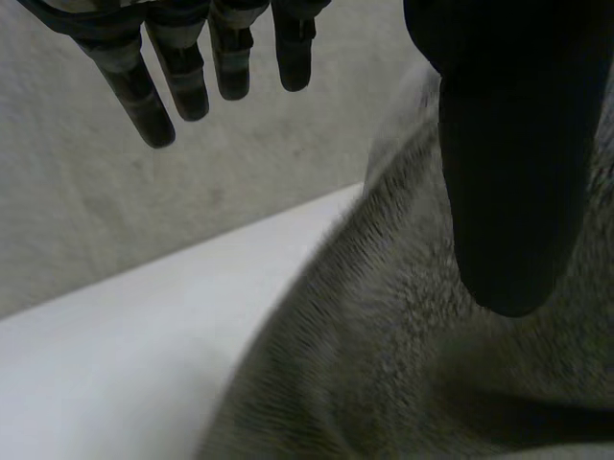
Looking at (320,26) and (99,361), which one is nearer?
(99,361)

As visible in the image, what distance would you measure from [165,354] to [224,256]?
233 millimetres

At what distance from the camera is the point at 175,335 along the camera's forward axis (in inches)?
14.69

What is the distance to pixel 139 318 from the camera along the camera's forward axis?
0.424 m

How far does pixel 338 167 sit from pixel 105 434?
694mm

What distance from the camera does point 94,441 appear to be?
0.262 metres

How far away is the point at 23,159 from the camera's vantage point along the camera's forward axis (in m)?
0.486

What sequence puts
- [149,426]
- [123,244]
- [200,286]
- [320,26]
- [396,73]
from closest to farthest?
[149,426]
[200,286]
[123,244]
[320,26]
[396,73]

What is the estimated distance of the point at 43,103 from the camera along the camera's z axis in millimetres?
495

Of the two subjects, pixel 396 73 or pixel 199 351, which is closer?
pixel 199 351

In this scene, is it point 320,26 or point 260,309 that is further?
point 320,26

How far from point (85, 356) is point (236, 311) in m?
0.153

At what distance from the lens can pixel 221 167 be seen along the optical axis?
0.670 metres

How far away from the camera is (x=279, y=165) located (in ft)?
2.468

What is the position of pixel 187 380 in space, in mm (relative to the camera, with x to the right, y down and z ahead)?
(-98, 121, 306)

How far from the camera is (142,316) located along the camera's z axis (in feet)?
1.404

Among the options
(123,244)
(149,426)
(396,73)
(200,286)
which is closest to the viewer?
(149,426)

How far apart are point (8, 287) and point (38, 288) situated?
33mm

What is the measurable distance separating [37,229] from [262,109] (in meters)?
0.417

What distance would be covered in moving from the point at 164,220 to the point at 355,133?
48.5cm

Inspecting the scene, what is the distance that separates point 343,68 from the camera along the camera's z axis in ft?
2.736

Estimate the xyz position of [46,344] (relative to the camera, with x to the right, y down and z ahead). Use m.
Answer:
(-0.287, 0.123, 0.410)

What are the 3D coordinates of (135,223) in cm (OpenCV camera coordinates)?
(-26.9, -1.5, 58.6)
